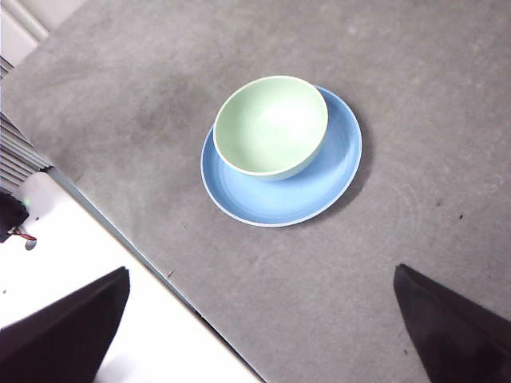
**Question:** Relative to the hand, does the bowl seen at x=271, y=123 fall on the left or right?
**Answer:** Right, judging by the image.

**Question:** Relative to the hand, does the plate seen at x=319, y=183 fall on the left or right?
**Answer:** Right, judging by the image.

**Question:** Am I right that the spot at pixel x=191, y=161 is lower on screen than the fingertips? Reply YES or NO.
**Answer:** NO.

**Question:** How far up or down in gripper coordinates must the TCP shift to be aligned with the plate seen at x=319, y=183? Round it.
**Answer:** You'd move 0.07 meters down.

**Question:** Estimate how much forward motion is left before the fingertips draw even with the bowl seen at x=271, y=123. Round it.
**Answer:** About 0.36 meters, forward only.

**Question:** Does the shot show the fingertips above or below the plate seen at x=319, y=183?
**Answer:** In the shot, the fingertips are below the plate seen at x=319, y=183.

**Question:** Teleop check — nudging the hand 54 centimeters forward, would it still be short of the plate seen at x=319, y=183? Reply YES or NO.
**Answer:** NO

